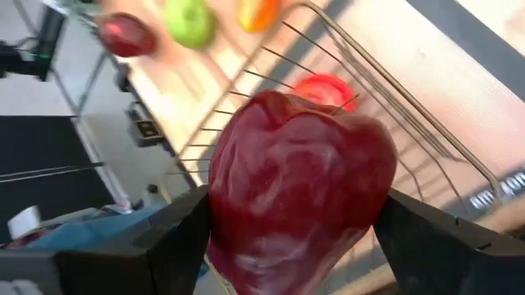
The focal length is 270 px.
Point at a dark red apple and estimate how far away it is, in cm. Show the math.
Location: (128, 38)
Edge pixels: (101, 38), (151, 31)
Span in pixels = √((151 - 101)² + (38 - 31)²) = 50 px
Real span ≈ 8.6 cm
Distance = focal length × real span / span in pixels = 270 × 8.6 / 50 = 46.4 cm
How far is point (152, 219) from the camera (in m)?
0.073
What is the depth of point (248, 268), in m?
0.088
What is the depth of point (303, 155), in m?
0.078
